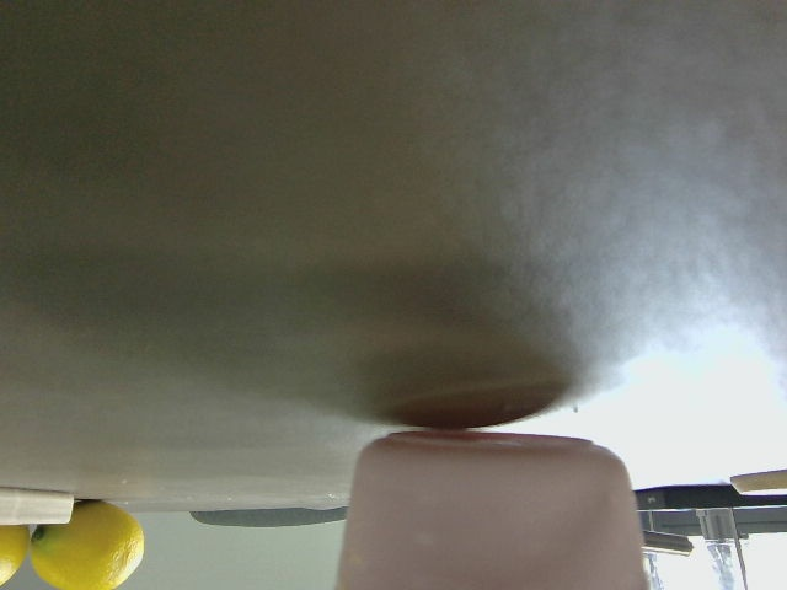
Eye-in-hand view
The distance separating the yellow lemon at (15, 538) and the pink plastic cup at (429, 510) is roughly 0.41 meters.
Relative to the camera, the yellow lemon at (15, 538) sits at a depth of 0.38 meters.
